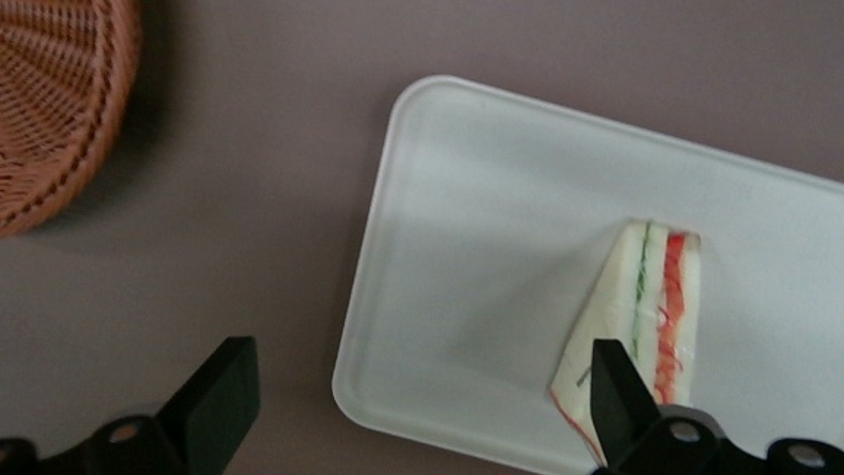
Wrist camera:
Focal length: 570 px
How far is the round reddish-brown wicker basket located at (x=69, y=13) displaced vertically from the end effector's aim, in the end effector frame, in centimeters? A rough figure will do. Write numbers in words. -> Eleven centimetres up.
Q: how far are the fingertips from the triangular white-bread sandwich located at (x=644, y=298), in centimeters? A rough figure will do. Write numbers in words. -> Twenty-one centimetres.
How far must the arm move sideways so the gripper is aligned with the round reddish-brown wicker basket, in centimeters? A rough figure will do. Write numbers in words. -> Twenty-three centimetres to the left.
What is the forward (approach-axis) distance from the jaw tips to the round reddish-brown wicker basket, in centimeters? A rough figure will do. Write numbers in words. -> Twenty centimetres.
